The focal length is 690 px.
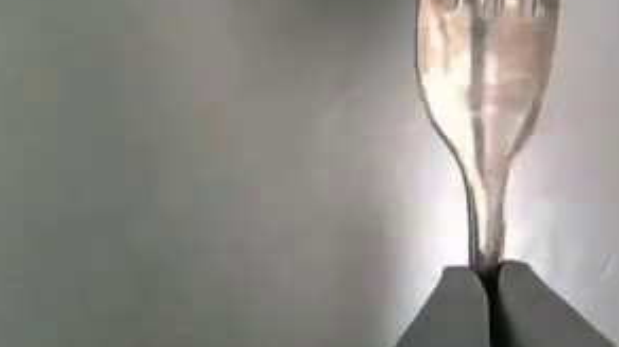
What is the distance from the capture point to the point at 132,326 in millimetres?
188

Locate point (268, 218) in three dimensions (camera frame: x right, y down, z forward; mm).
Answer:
(-11, 13, 195)

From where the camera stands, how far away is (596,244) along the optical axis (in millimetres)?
191

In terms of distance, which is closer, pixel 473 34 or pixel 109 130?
pixel 473 34

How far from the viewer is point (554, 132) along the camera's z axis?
20.1cm

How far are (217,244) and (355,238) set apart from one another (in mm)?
38

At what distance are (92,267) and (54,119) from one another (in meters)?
0.04

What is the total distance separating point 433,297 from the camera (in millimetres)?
90

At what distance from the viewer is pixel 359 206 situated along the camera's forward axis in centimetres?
19.6

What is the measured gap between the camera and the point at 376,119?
20.3cm

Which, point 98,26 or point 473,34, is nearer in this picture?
point 473,34

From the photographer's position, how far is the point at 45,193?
0.20 metres

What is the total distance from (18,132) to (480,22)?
0.463 feet

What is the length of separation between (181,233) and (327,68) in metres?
0.06

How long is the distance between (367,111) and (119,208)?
75mm

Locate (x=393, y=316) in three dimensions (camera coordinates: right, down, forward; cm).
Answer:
(2.3, 3.9, 18.6)

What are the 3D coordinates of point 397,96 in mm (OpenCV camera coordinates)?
(27, -23, 205)

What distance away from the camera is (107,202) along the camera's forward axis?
19.8 cm

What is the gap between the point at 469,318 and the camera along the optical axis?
81 mm

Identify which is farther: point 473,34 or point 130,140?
point 130,140

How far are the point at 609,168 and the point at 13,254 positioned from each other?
0.556ft
